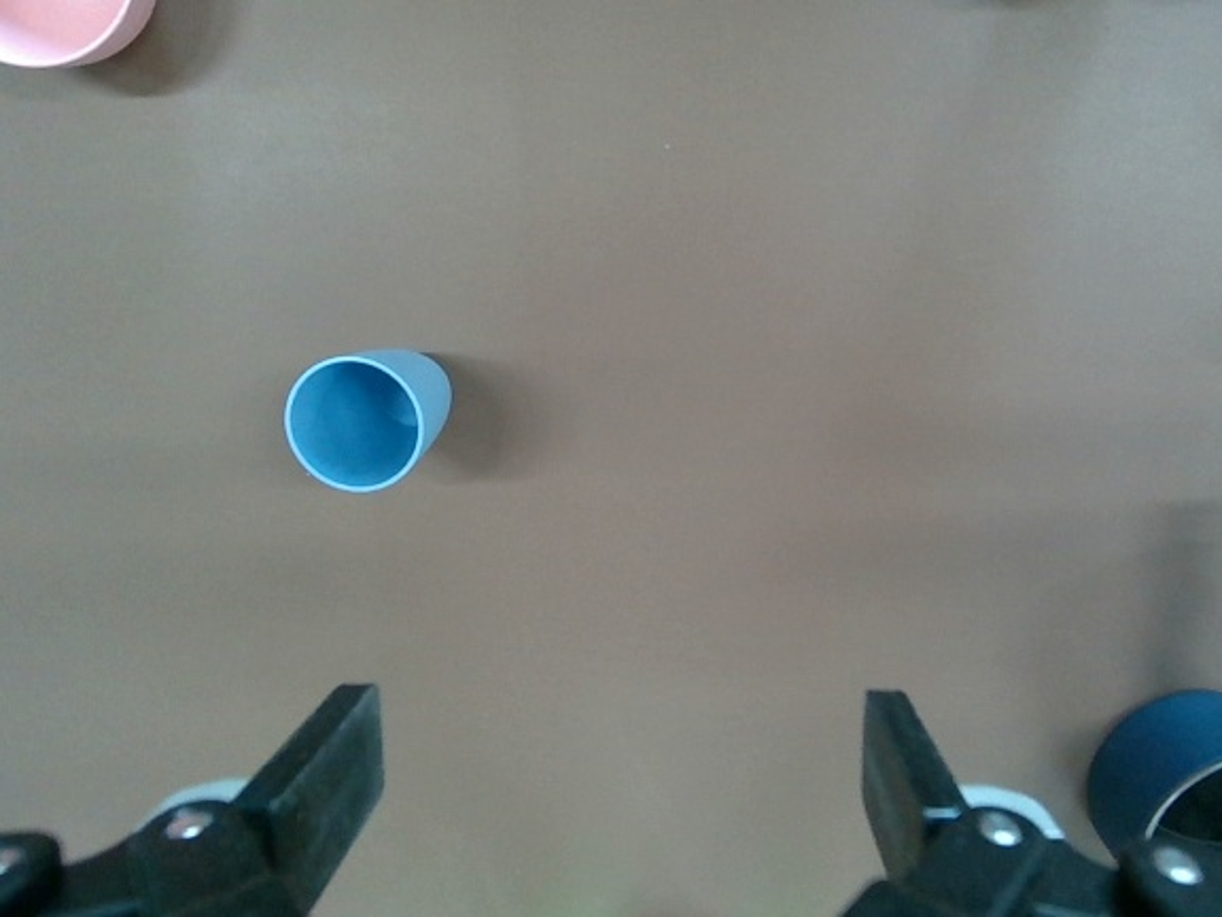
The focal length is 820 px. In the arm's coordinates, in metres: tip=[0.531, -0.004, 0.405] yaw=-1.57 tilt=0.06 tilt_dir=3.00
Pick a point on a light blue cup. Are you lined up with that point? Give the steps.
Light blue cup: pixel (365, 412)
Going straight down, the gripper lands at: (667, 395)
Error right in the picture ≈ -0.197 m
Error up in the picture ≈ -0.005 m
Picture right, in the arm's axes = (cos(yaw), sin(yaw)) = (cos(-1.57), sin(-1.57)) = (0.001, -1.000)
Picture up, in the arm's axes = (-sin(yaw), cos(yaw)) = (1.000, 0.001)
Move = error right · picture right + error up · picture up = -0.197 · (0.001, -1.000) + (-0.005) · (1.000, 0.001) = (-0.005, 0.197) m
Target = tip + move = (0.531, -0.004) + (-0.005, 0.197) = (0.526, 0.193) m
Length of the move = √((-0.005)² + 0.197²) = 0.197 m
Lined up (within 0.02 m)? 0.197 ≥ 0.02, so no
